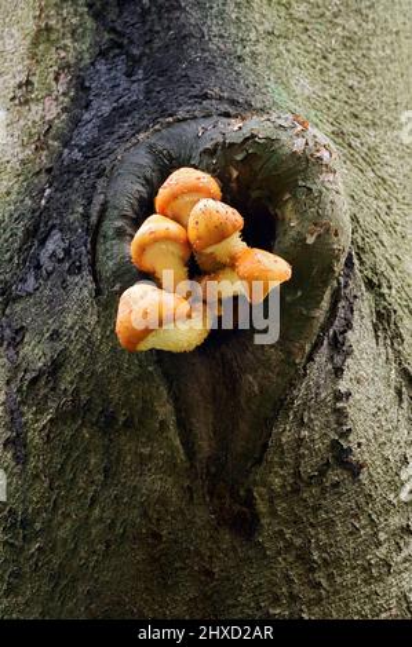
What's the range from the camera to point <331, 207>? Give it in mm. approximately 882 millimeters
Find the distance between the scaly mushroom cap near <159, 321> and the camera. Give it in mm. approximately 843 millimeters
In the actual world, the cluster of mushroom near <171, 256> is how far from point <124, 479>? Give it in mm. approximately 164 millimeters
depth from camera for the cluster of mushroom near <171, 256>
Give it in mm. approximately 876 millimeters
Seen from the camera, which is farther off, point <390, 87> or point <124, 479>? point <390, 87>
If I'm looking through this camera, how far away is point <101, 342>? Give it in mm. approximately 916 millimeters
